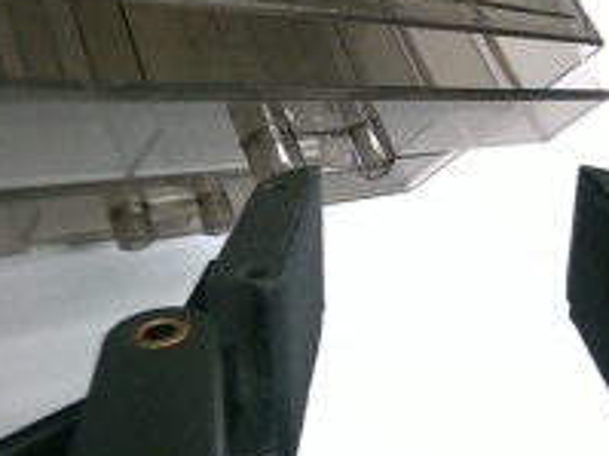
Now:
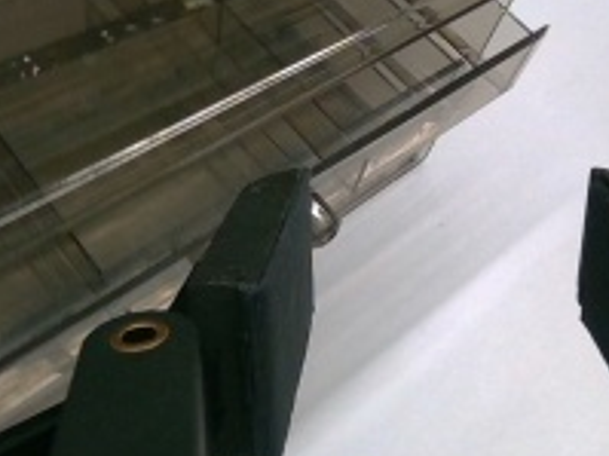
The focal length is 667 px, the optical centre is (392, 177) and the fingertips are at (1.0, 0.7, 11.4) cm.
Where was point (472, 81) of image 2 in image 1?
[511, 101]
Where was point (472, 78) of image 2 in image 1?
[513, 98]
